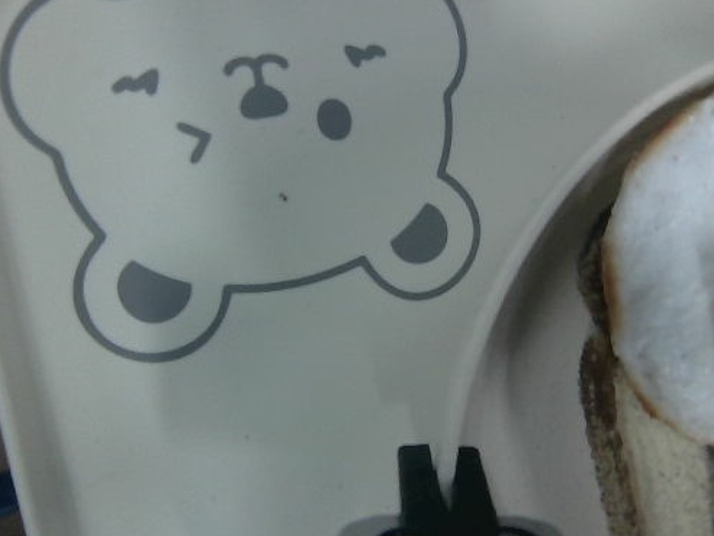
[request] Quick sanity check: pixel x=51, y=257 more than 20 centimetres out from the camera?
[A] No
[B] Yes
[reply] A
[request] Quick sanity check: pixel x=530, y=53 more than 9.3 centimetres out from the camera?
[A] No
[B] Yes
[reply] B
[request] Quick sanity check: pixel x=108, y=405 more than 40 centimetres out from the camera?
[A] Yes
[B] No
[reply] B
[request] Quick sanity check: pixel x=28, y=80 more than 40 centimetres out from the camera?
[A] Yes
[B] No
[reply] B
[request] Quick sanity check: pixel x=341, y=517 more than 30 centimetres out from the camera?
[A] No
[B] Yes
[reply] A
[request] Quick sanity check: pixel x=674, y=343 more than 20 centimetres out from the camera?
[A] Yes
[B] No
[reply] B
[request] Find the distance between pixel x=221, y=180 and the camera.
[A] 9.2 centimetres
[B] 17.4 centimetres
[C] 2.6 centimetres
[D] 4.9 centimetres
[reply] B
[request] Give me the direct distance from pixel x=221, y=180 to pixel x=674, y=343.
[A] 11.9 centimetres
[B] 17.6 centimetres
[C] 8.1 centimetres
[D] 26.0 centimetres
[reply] A
